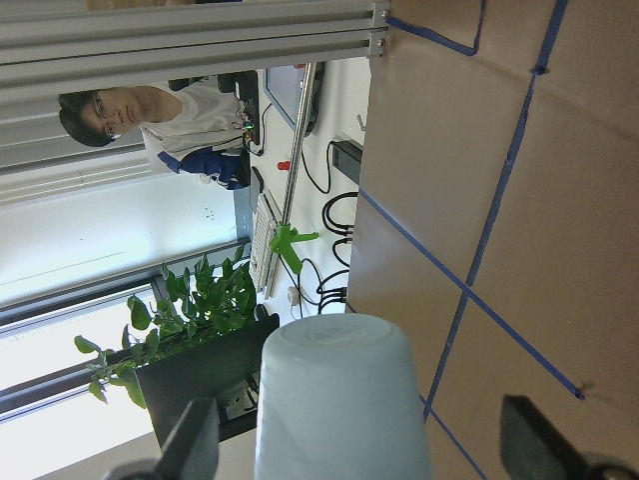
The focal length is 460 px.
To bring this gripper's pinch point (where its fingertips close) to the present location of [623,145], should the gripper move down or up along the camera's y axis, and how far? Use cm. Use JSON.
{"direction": "up", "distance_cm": 12.7}

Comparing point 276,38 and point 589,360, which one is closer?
point 589,360

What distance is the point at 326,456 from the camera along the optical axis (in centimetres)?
15.2

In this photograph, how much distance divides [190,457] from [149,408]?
3.298 ft

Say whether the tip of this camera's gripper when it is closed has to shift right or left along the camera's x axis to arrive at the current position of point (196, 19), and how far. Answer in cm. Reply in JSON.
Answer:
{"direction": "left", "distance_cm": 12.9}

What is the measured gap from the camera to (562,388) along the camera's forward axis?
45.5 cm

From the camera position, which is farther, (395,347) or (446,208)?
(446,208)

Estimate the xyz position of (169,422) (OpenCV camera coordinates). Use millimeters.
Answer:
(-352, 422, 1073)

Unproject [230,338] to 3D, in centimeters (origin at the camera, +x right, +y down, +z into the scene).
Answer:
(-19.8, 21.3, 100.4)

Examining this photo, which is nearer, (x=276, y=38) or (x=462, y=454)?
(x=276, y=38)

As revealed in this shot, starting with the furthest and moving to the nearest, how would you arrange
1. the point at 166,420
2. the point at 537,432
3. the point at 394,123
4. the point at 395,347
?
the point at 166,420, the point at 394,123, the point at 395,347, the point at 537,432

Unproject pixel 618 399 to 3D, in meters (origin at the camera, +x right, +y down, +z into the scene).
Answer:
(0.259, 0.139, 0.402)

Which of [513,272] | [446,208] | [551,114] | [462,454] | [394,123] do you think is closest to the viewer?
[551,114]

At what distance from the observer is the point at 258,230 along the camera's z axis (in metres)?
1.386

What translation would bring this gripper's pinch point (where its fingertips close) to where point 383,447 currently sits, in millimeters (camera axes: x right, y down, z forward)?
(9, 11, -6)

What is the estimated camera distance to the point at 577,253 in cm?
40.0

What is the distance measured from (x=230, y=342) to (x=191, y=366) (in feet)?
0.308

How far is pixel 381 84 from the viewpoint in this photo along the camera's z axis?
1.903 ft

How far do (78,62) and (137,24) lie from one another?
61 millimetres

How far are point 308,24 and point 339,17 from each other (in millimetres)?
39

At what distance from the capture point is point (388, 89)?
0.571 metres

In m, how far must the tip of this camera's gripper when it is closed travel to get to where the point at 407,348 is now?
0.029

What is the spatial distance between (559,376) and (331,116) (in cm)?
59.2

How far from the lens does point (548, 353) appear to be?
0.458m

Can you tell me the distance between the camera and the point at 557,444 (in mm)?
114

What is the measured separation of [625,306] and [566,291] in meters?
0.053

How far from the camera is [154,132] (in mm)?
1508
